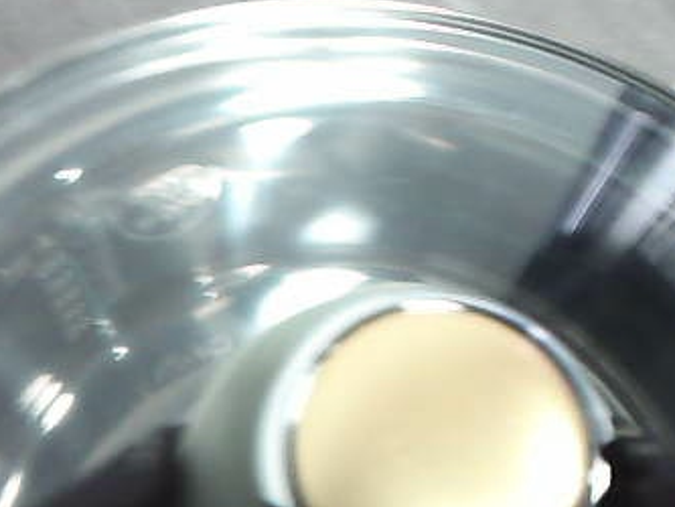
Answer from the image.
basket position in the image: basket not visible
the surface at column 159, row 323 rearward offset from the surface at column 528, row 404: 11.1 cm
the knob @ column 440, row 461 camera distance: 12.0 cm
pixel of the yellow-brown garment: yellow-brown garment not visible
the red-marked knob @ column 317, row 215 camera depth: can't see any red-marked knob
